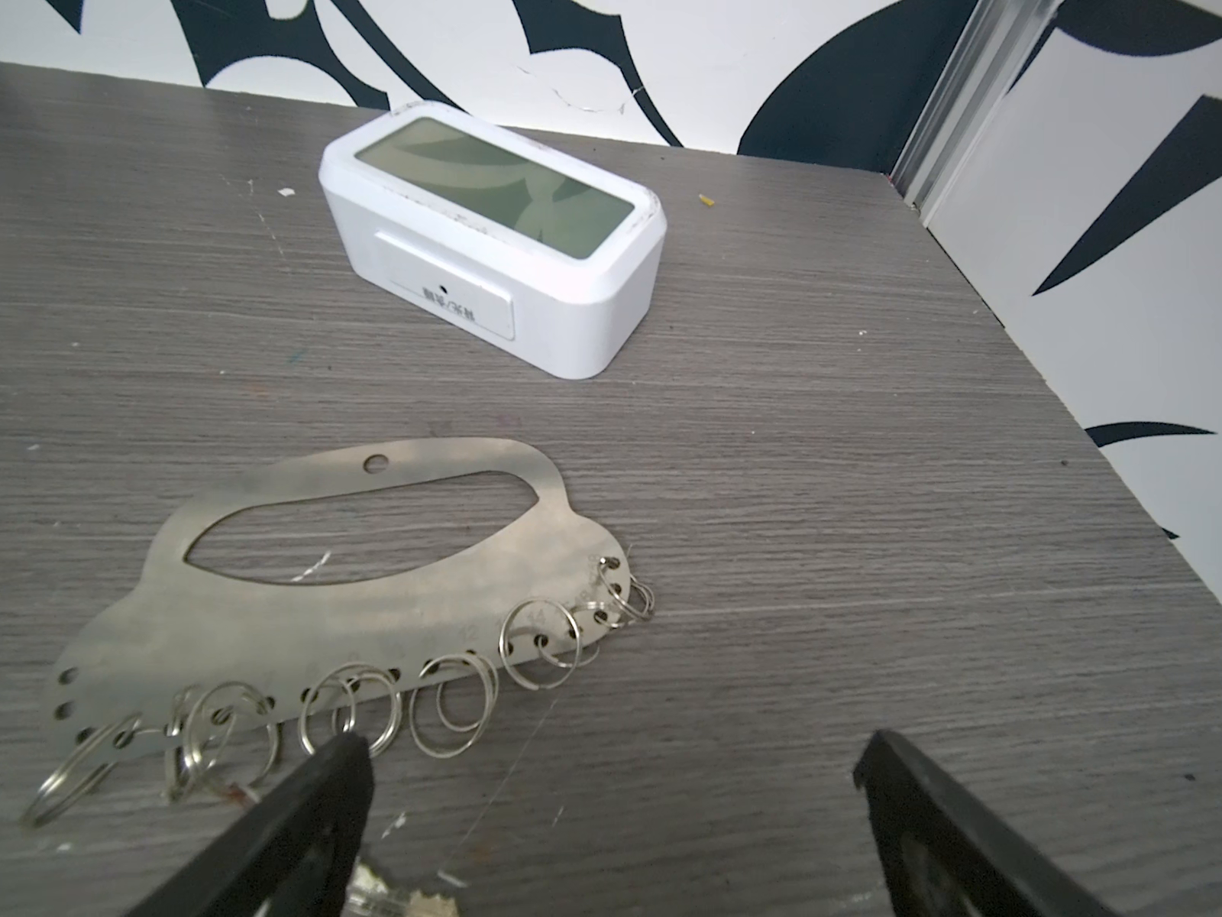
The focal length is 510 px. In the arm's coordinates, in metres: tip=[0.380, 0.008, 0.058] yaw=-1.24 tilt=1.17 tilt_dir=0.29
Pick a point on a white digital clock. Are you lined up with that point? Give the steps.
White digital clock: at (482, 224)
Going straight down, the gripper lands at: (593, 806)
Gap right in the image: about -0.051 m
Gap up in the image: about 0.169 m
Image right, in the arm's axes = (cos(yaw), sin(yaw)) = (cos(-1.24), sin(-1.24)) = (0.325, -0.946)
Image up, in the arm's axes = (-sin(yaw), cos(yaw)) = (0.946, 0.325)
Move = gap right * image right + gap up * image up = -0.051 * (0.325, -0.946) + 0.169 * (0.946, 0.325) = (0.143, 0.103) m
Goal = tip + move = (0.380, 0.008) + (0.143, 0.103) = (0.523, 0.111) m
Length of the move = sqrt(0.143^2 + 0.103^2) = 0.176 m
Lined up (within 0.02 m)? 0.176 >= 0.02, so no
